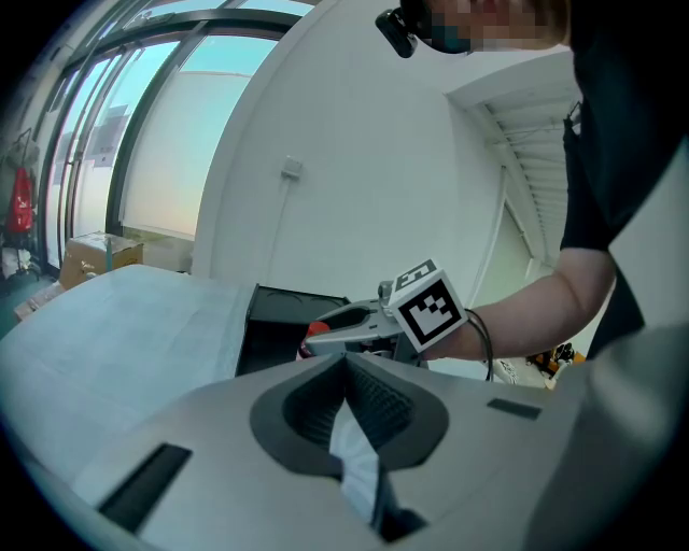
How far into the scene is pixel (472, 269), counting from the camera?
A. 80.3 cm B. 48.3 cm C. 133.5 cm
C.
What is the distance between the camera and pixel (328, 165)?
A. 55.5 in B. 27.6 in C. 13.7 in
B.
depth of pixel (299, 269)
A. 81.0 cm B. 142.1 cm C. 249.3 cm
A.
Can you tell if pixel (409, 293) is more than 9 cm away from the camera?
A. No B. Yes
B.
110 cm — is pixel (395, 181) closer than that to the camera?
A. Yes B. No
A.
